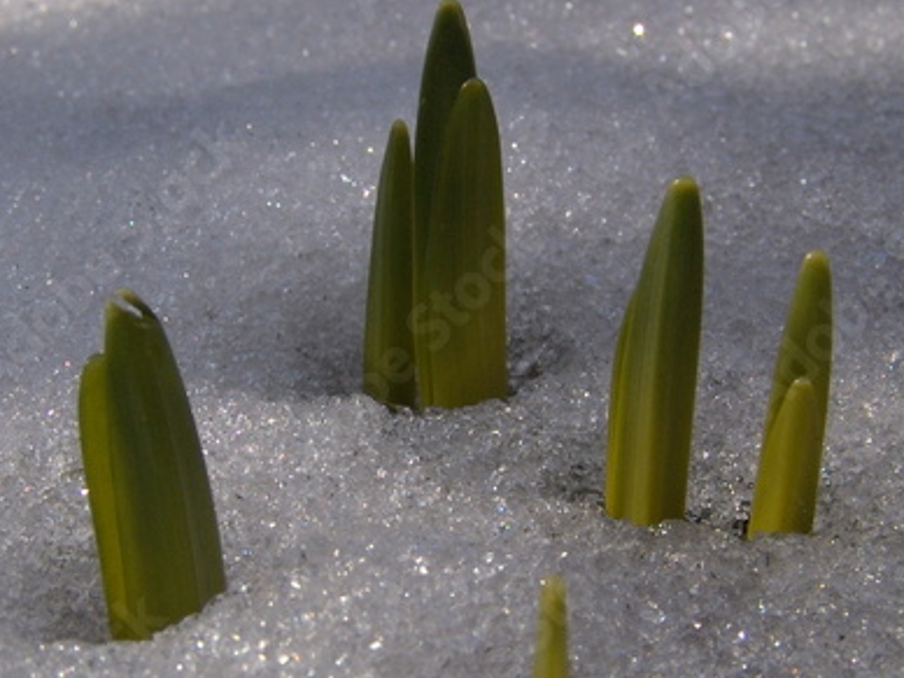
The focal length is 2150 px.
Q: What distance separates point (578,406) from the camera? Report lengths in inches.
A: Around 15.9in.
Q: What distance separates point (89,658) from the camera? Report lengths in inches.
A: Around 13.3in.
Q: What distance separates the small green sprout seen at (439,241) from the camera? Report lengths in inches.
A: Around 14.6in.
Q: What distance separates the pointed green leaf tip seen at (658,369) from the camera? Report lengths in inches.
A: Around 13.7in.
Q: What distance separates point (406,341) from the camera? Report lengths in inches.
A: Around 15.8in.
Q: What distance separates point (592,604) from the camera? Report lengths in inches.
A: Around 13.8in.
